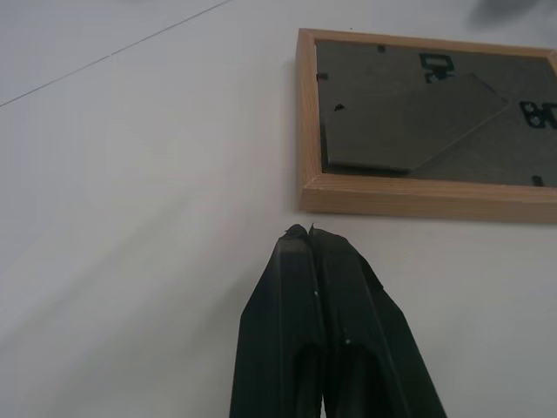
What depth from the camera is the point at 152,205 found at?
6.53 inches

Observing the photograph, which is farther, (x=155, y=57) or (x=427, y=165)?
(x=155, y=57)

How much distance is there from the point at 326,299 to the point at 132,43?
23.1 centimetres

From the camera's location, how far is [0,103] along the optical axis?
194 mm

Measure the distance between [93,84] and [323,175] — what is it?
0.509 feet

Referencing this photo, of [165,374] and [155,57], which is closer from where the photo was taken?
[165,374]

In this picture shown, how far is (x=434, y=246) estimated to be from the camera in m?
0.16

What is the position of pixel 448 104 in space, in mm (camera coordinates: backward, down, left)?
(-175, -54, -88)

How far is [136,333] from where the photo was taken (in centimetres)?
13.8

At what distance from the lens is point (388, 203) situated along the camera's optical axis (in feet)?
0.51

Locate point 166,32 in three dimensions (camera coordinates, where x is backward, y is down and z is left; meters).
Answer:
(-0.231, -0.121, 0.076)

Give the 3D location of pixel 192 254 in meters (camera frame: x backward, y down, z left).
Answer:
(-0.155, 0.020, 0.039)

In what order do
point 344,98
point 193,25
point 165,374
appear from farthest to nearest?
point 193,25
point 344,98
point 165,374

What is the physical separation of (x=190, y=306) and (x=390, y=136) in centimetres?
11.8

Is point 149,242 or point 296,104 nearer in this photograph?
point 149,242

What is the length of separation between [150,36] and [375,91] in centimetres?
15.5

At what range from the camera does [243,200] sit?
170 millimetres

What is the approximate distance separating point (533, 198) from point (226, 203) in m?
0.14

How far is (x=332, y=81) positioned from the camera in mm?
182

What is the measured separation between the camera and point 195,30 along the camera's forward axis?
23.3 cm

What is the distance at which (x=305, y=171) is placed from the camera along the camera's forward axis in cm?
15.1

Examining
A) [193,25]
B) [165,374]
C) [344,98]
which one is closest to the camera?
[165,374]

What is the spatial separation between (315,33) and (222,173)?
102mm
